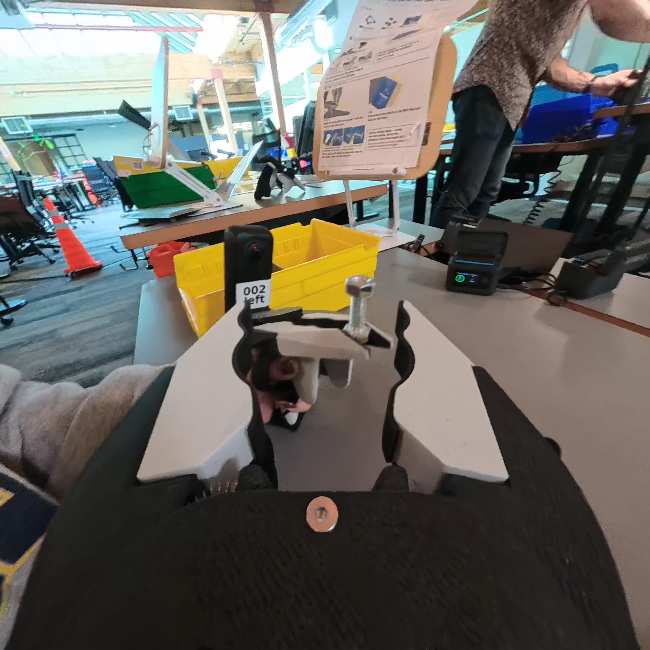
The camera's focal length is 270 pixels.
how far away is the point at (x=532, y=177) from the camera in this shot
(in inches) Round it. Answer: 80
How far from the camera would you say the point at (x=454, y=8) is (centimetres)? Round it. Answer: 57
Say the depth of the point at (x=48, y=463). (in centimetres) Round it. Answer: 23
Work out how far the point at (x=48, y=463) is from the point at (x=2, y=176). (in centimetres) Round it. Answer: 749
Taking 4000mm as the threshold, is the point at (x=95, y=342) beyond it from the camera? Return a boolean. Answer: false
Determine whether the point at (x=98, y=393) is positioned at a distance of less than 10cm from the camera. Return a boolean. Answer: false
